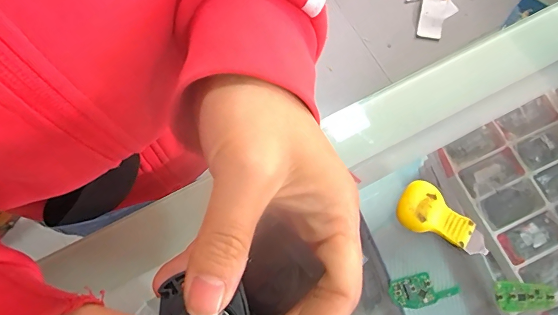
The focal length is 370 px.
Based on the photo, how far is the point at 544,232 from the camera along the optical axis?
451 millimetres

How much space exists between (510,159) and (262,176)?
0.464 metres

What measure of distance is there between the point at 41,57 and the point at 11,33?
0.44 inches

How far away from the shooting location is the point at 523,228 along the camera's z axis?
45.9 cm

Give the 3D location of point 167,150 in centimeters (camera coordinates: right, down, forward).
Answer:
(-9.3, -0.5, 31.3)

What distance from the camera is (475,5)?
1.476 meters

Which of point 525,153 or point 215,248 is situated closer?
point 215,248

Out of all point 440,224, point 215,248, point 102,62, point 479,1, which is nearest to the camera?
point 215,248

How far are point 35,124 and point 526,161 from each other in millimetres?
525

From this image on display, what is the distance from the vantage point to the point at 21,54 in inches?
5.01

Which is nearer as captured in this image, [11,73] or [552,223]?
[11,73]

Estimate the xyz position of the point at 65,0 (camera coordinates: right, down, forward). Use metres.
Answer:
(-0.070, -0.052, 0.125)

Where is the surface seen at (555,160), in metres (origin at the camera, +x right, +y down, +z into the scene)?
(0.352, 0.004, 0.466)

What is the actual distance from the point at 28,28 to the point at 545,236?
0.542 meters

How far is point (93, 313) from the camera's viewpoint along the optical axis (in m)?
0.172

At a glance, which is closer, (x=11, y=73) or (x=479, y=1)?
(x=11, y=73)

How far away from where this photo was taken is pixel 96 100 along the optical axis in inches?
6.23

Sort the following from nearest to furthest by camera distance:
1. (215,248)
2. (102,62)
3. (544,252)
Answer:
(215,248)
(102,62)
(544,252)

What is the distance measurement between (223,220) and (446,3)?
1447mm

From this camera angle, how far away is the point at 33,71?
5.21 inches

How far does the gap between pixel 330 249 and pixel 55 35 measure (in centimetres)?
12.3

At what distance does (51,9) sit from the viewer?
0.409 ft

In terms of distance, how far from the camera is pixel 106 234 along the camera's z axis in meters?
0.285
